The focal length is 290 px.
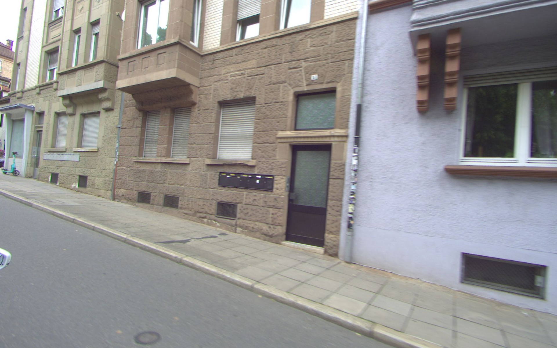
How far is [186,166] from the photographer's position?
8748 mm

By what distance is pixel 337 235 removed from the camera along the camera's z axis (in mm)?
6123

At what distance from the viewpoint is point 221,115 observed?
8373 mm

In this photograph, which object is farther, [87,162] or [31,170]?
[31,170]

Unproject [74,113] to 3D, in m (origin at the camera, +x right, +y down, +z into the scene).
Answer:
(-9.11, -2.91, 12.73)

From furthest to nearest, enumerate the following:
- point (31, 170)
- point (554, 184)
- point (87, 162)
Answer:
point (31, 170), point (87, 162), point (554, 184)

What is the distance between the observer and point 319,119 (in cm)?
671

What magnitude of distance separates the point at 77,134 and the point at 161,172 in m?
6.19

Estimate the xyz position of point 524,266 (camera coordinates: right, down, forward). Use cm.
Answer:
(417, 139, 488)

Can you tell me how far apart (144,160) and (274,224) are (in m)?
5.64

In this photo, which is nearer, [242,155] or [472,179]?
[472,179]

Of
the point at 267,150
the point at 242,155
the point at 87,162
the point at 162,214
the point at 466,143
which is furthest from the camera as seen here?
the point at 87,162

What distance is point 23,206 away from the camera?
8205mm

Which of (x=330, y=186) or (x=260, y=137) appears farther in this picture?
(x=260, y=137)

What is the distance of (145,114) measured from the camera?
33.4 ft

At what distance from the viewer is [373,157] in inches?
232

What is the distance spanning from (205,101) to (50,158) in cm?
1054

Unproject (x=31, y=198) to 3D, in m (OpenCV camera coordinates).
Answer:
(-7.85, 0.50, 9.06)

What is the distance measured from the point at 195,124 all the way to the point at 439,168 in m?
6.62

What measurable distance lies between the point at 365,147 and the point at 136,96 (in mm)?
8099

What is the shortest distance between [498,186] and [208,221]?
21.8ft

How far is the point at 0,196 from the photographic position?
9.42 meters

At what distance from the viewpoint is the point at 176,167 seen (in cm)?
901
